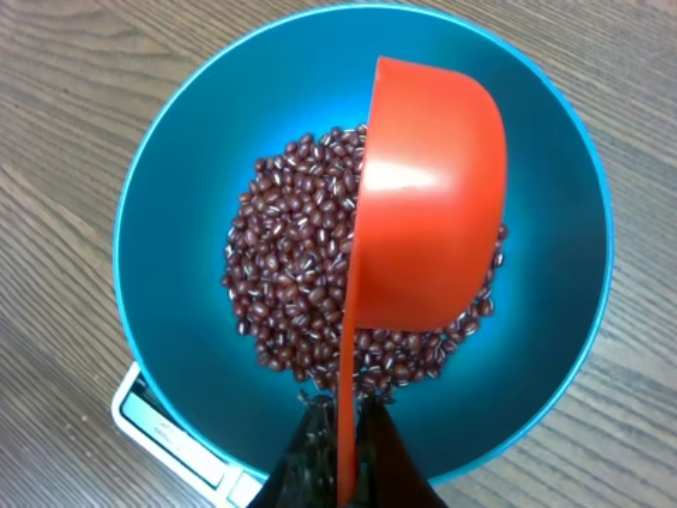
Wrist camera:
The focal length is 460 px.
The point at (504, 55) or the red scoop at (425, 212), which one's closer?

red scoop at (425, 212)

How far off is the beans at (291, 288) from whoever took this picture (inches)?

8

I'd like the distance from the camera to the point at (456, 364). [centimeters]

19

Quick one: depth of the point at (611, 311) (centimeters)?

23

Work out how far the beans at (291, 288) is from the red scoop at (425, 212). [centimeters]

11

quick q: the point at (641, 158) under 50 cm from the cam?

yes

